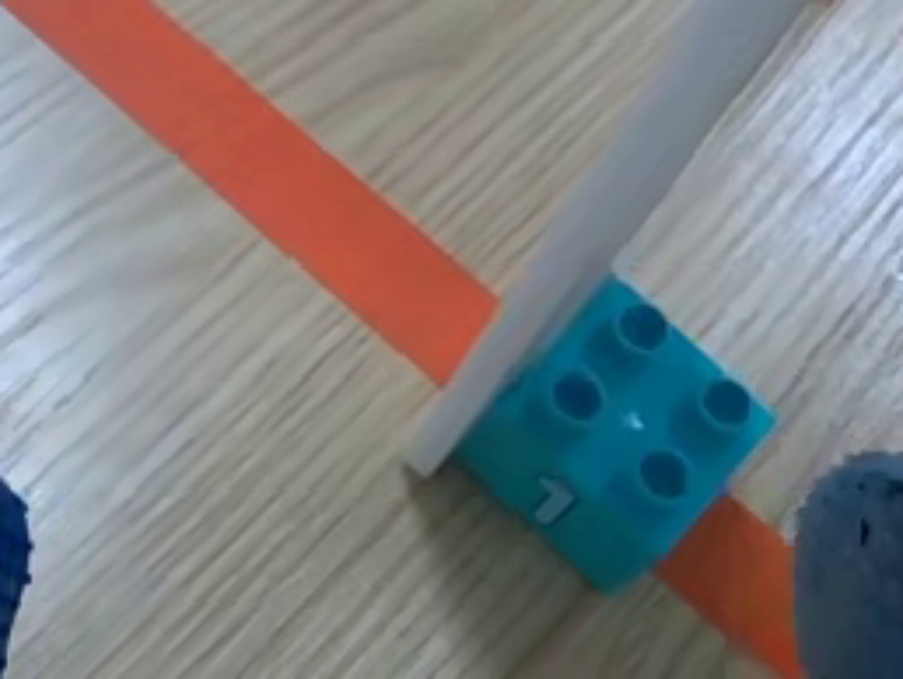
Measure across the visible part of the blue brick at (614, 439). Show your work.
True size ≈ 3.5 cm
Edge pixels: (536, 528), (697, 348)
Size in the image = √((697 − 536)² + (528 − 348)²) = 241 px
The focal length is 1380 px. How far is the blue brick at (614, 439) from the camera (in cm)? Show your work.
Distance from the camera = focal length × true size / size in the image = 1380 × 3.5 / 241 = 20.0 cm
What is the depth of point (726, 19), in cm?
11.8
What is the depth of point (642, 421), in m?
0.193
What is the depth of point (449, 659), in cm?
20.0
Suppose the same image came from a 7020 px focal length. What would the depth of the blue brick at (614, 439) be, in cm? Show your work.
Distance from the camera = focal length × true size / size in the image = 7020 × 3.5 / 241 = 102.0 cm
